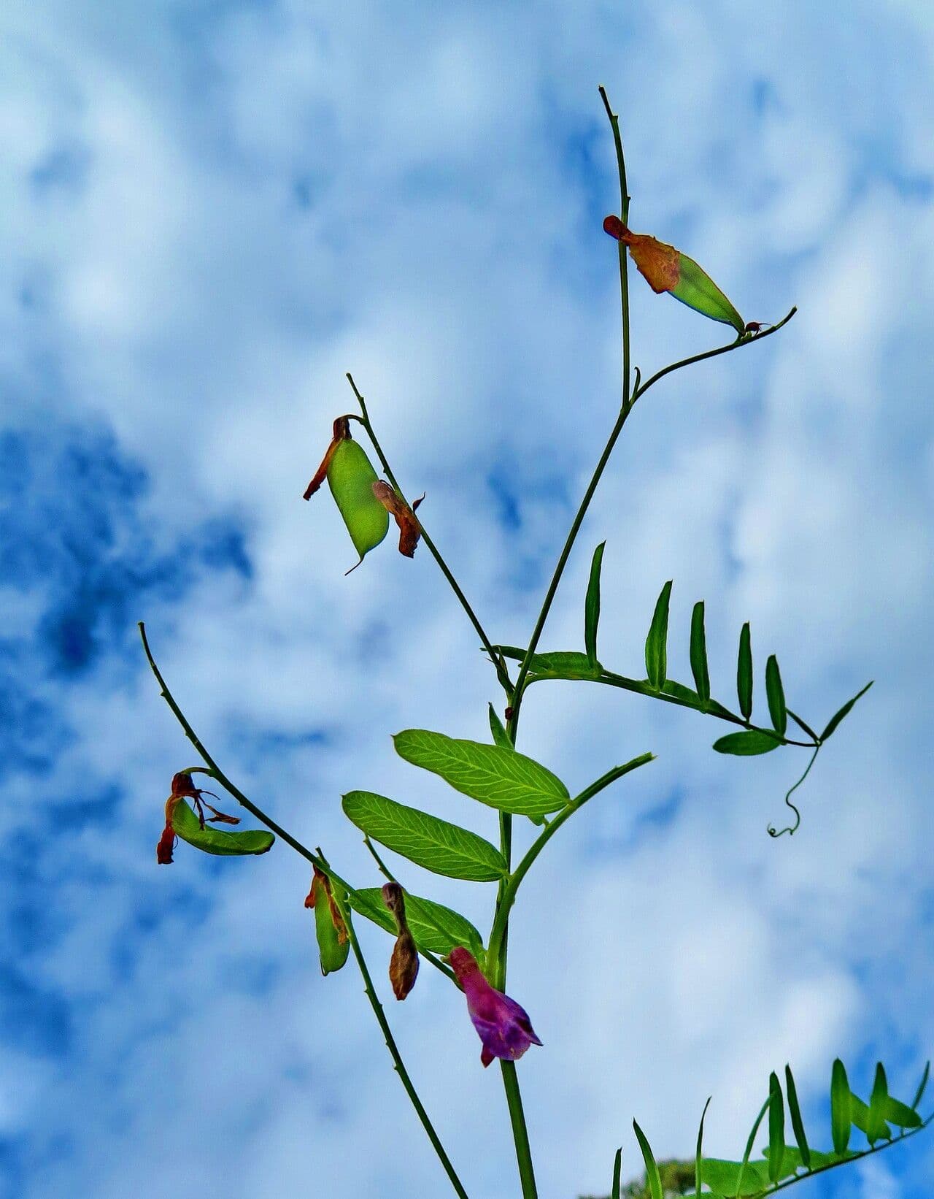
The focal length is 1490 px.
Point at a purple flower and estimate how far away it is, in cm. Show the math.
Position in the image: (492, 1012)
Edge pixels: (454, 950), (520, 1056)
Size in pixels = sqrt((520 - 454)**2 + (1056 - 950)**2) = 125 px
Real size ~ 1.4 cm
Depth = focal length * real size / size in pixels = 1490 * 1.4 / 125 = 16.7 cm
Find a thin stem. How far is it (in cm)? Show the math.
Position in the image: (610, 442)
Edge pixels: (514, 739), (605, 91)
Size in pixels = sqrt((605 - 514)**2 + (739 - 91)**2) = 654 px
Real size ~ 8.6 cm
Depth = focal length * real size / size in pixels = 1490 * 8.6 / 654 = 19.6 cm
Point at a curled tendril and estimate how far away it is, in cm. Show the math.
Position in the image: (790, 805)
Edge pixels: (780, 836), (817, 745)
Size in pixels = sqrt((817 - 780)**2 + (836 - 745)**2) = 98 px
Real size ~ 1.3 cm
Depth = focal length * real size / size in pixels = 1490 * 1.3 / 98 = 19.8 cm
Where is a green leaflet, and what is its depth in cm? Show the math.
Position in the image: (485, 772)
Edge pixels: (394, 737), (565, 802)
Size in pixels = sqrt((565 - 394)**2 + (802 - 737)**2) = 183 px
Real size ~ 2.2 cm
Depth = focal length * real size / size in pixels = 1490 * 2.2 / 183 = 17.9 cm
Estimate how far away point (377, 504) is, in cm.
19.9
